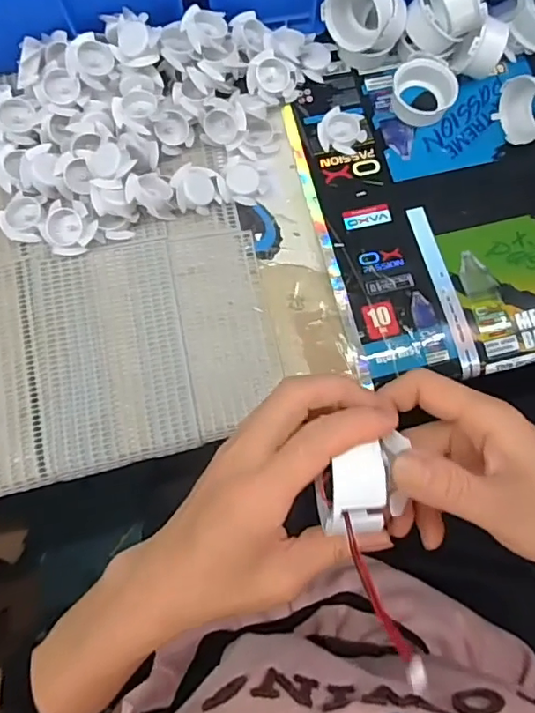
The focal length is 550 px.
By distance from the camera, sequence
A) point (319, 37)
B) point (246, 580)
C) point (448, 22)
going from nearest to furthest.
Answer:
point (246, 580) < point (448, 22) < point (319, 37)

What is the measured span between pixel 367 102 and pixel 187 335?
254 millimetres

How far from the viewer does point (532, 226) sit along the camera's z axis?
1.397 feet

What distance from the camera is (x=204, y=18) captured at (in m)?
0.395

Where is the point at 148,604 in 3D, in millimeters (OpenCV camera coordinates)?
(-54, 110, 275)

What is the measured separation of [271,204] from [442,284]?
0.489 ft

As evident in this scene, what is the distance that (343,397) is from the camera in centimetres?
26.7

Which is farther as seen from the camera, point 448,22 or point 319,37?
point 319,37

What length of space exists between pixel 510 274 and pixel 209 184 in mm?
247

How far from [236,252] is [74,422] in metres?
0.168

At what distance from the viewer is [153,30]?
0.385m

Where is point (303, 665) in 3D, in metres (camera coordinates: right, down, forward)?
(0.018, 0.147, 0.296)

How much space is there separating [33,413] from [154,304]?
0.111m

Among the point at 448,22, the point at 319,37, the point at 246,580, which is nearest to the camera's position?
the point at 246,580

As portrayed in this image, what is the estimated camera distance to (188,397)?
0.402 metres

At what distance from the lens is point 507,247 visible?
1.381 feet

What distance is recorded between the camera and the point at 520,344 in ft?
1.336

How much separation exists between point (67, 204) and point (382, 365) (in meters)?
0.262

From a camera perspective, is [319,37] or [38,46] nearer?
[38,46]

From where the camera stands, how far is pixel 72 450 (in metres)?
0.394

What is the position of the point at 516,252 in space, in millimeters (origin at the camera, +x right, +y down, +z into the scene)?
(198, -84, 419)

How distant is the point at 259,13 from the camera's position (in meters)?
0.422
